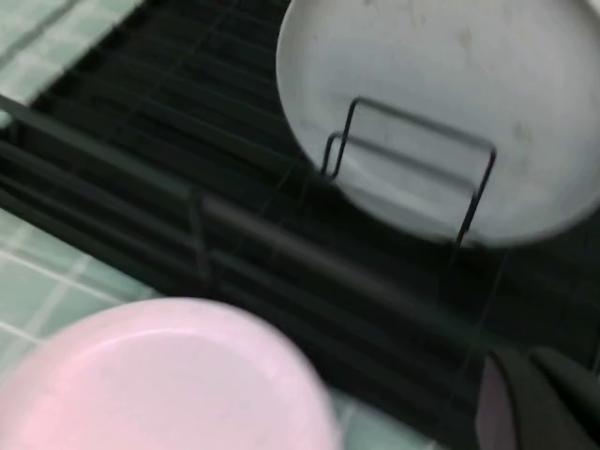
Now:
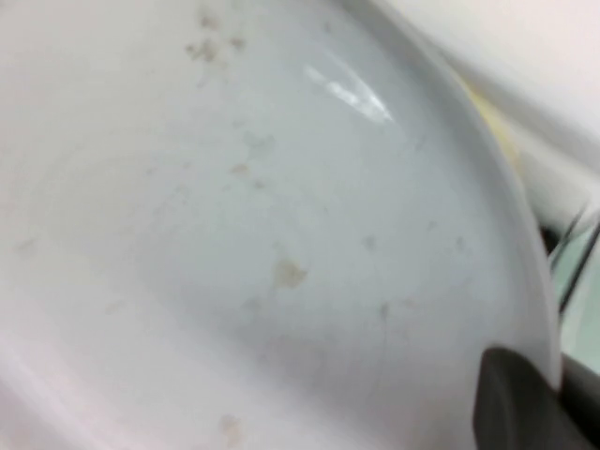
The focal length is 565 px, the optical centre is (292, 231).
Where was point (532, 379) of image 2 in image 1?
on the gripper
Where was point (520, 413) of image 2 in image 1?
on the gripper
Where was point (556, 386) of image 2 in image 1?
on the gripper
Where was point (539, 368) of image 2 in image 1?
on the gripper
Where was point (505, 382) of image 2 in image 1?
on the gripper
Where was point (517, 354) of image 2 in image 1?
on the gripper
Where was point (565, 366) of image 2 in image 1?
on the gripper
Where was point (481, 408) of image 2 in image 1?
on the gripper
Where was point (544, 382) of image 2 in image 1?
on the gripper
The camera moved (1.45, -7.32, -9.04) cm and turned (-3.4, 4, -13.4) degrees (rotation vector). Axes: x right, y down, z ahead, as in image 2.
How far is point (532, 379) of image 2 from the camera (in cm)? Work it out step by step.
Same point in image 1: it moves with the camera, so can't triangulate
Depth by eye ~ 9.7 cm
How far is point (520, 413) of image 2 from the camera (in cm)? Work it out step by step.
Same point in image 1: it moves with the camera, so can't triangulate
Depth by eye ~ 8.7 cm
